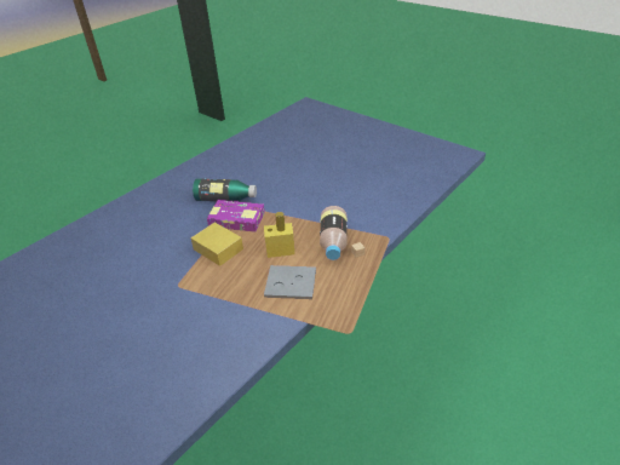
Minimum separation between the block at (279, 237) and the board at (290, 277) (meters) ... 0.03
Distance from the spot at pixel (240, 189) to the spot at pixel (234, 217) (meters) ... 0.09
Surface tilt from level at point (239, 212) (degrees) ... 0
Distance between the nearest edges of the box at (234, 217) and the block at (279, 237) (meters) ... 0.06
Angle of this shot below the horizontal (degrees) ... 39
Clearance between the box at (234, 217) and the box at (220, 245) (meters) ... 0.02
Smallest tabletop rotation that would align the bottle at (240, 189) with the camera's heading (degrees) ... 82
